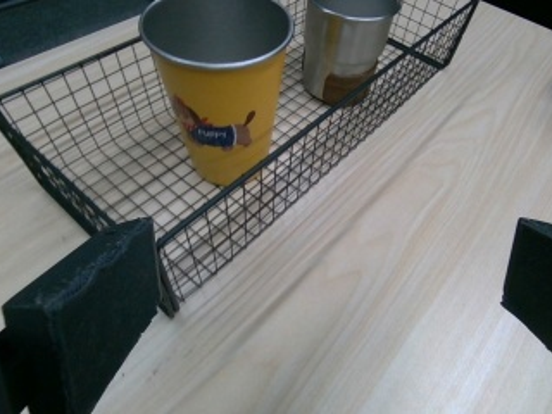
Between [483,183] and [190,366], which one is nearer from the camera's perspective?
[190,366]

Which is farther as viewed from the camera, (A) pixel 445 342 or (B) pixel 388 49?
(B) pixel 388 49

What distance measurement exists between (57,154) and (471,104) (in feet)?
1.232

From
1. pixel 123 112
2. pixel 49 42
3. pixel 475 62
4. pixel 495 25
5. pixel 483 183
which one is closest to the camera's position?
pixel 483 183

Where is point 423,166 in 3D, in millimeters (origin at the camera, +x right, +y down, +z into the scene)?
(125, -34, 311)

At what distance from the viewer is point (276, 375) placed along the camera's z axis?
0.212 m

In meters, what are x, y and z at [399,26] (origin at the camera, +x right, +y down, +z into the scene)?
(0.147, -0.214, 0.434)

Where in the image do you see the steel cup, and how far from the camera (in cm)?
(347, 42), 28.9 cm

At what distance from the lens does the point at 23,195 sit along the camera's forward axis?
0.911 feet

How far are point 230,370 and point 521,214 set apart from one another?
0.812 feet

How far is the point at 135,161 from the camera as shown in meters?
0.299

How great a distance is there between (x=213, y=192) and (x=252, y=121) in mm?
77

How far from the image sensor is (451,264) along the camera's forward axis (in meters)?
0.257

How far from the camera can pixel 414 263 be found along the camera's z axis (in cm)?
25.7

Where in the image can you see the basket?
[313,150]

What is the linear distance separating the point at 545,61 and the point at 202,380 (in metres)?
0.488

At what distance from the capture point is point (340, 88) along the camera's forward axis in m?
0.329

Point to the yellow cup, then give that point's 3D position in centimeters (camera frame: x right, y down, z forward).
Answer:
(219,88), at (-3.0, -6.3, 20.1)

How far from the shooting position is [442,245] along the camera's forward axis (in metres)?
0.265

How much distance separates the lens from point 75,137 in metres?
0.313
